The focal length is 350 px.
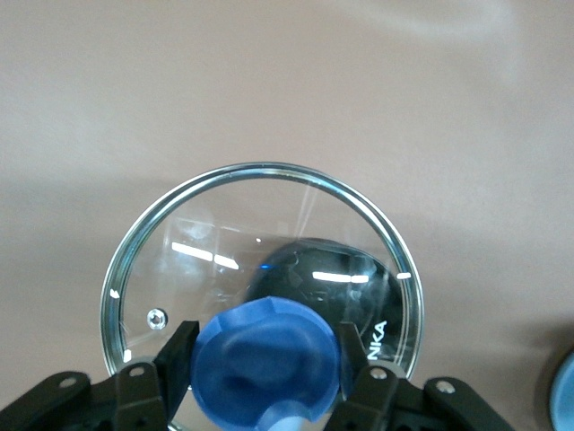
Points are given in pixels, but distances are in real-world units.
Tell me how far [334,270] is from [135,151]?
0.938ft

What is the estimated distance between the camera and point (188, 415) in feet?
0.863

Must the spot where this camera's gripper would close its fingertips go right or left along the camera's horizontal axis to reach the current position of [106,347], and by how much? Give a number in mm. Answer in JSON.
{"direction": "left", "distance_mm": 85}

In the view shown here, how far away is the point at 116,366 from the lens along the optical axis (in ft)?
0.599

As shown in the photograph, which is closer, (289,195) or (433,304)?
(289,195)

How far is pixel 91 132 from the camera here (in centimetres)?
37.8

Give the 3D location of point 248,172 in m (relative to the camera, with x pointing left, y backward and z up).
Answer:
(0.022, -0.185, 0.025)

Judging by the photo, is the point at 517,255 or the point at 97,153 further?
the point at 517,255

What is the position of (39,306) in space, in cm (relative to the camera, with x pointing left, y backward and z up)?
(28.3, -38.8, -9.8)

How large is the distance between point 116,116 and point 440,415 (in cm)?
40.3

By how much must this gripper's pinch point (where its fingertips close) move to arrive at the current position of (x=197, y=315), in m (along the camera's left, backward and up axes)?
(0.051, -0.068, -0.002)

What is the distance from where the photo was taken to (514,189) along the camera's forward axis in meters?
0.430

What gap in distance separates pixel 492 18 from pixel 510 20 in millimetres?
23

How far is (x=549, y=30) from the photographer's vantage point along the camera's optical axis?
0.416 metres

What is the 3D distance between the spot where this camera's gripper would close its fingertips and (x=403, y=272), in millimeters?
84

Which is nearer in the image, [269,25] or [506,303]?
[269,25]

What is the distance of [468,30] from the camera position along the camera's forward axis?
1.336 ft

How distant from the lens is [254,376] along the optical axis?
14.0cm

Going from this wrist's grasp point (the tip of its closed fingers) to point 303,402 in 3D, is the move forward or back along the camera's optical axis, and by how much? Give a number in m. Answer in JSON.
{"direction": "back", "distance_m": 0.027}

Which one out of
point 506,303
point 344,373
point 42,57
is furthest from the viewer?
point 506,303

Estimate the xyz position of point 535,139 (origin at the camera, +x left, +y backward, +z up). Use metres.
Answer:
(-0.305, -0.427, 0.099)

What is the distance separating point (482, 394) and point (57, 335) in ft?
1.724

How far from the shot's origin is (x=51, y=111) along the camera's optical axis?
37.3 centimetres

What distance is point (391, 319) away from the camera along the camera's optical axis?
19.5cm

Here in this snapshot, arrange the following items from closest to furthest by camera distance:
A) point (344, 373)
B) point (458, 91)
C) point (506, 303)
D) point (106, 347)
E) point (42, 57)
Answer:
point (344, 373) → point (106, 347) → point (42, 57) → point (458, 91) → point (506, 303)

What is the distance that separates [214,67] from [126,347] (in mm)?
309

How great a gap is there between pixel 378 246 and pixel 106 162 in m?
0.323
